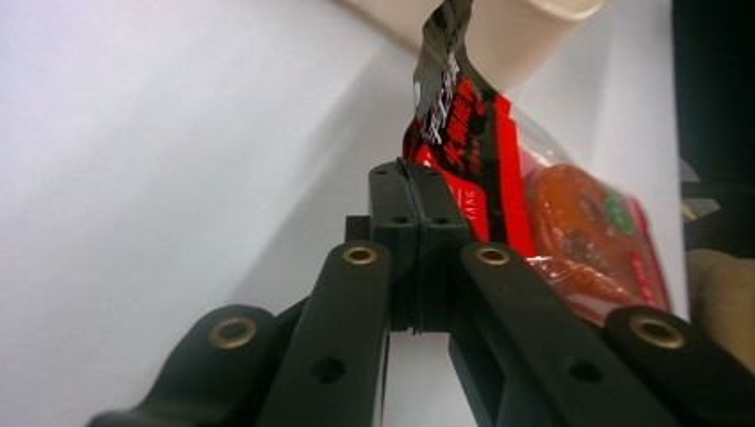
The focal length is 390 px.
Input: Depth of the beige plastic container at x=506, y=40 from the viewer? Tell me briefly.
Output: Close to 16 cm.
